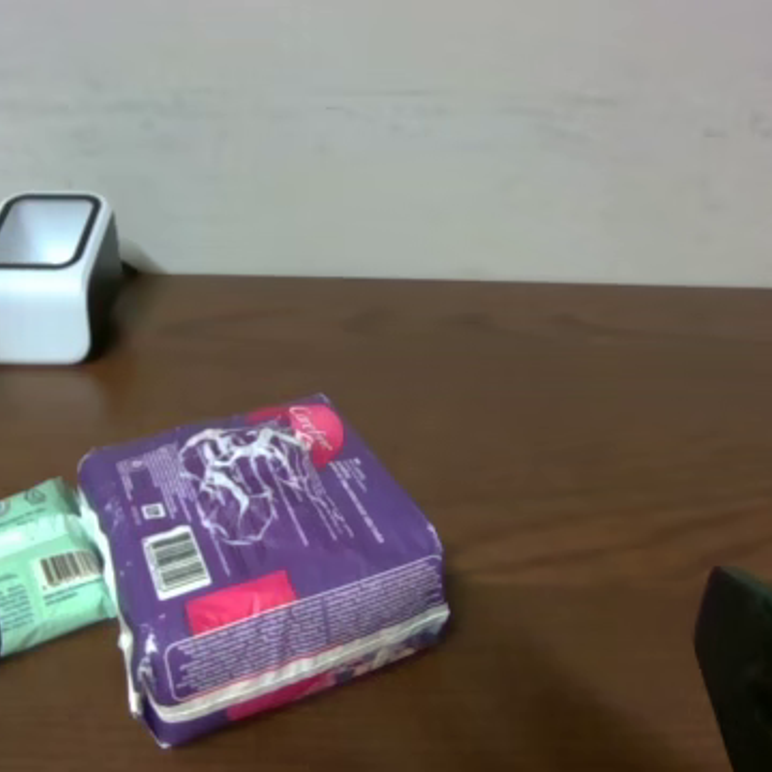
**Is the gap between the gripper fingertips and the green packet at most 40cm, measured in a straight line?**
Yes

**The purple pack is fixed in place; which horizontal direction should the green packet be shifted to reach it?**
right

